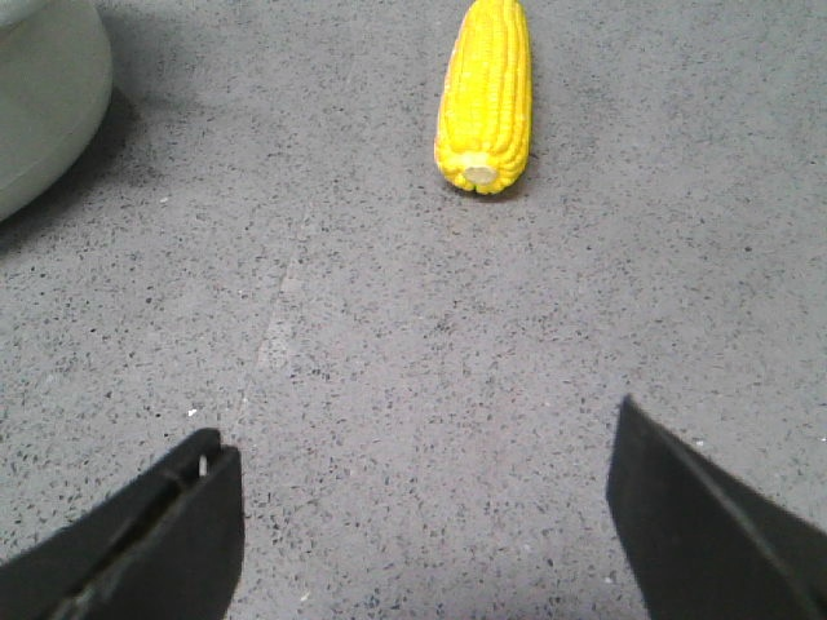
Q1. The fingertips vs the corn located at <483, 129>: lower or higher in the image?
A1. lower

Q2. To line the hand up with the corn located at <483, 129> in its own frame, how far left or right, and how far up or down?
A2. 3.4 centimetres to the right; 3.5 centimetres up

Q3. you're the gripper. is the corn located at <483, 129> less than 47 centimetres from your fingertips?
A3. yes

